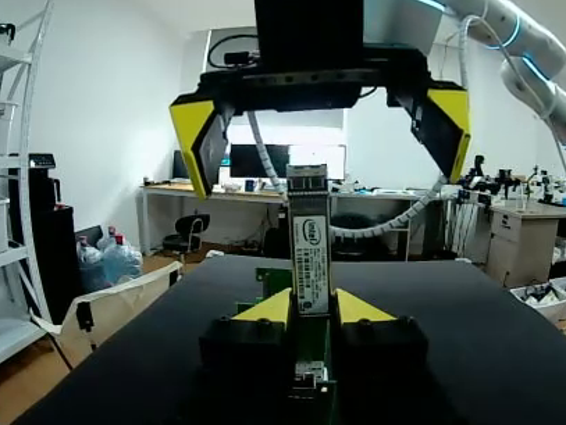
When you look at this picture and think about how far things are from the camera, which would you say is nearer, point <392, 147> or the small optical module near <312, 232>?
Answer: The small optical module near <312, 232>.
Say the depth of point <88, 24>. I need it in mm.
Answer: 1549 mm.
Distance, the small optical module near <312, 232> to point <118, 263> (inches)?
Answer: 77.9 in.
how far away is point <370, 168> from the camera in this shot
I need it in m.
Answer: 2.947 m.
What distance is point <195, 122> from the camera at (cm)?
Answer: 12.2 cm.
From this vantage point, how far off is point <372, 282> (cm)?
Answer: 59.7 cm.
